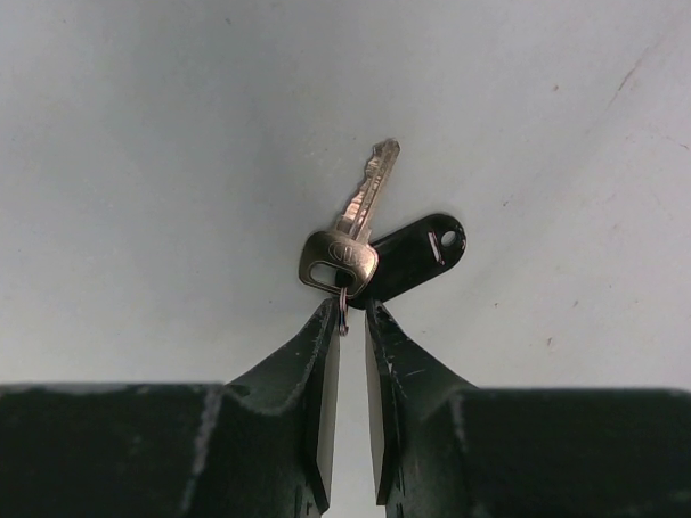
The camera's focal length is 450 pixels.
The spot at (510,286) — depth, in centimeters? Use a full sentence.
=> The spot at (510,286) is at a depth of 17.4 centimeters.
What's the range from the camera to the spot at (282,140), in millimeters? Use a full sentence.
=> The spot at (282,140) appears at a camera distance of 126 millimeters.
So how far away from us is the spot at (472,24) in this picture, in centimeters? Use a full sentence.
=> The distance from the camera to the spot at (472,24) is 12.8 centimeters.
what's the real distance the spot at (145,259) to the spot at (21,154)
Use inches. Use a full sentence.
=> From the spot at (145,259) to the spot at (21,154) it is 1.5 inches.
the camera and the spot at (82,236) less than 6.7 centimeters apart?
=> No.
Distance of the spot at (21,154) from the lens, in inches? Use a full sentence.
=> The spot at (21,154) sits 4.3 inches from the camera.
